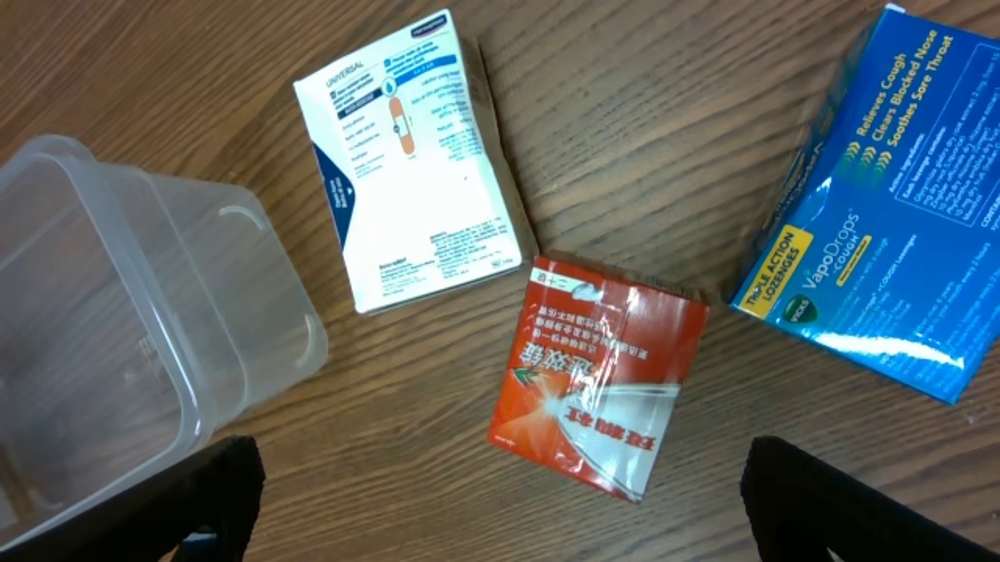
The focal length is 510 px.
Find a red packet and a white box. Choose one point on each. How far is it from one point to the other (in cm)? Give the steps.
Red packet: at (610, 333), depth ≈ 20.2 cm
White box: at (435, 234), depth ≈ 21.1 cm
Offset in the image plane ≈ 8.1 cm
Depth offset = 21.1 - 20.2 = 0.9 cm
Total distance = √(offset in the image plane² + depth offset²) = √(8.1² + 0.9²) = 8.1 cm
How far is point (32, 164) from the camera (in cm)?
19.0
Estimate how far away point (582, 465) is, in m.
0.21
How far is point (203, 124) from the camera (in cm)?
28.9
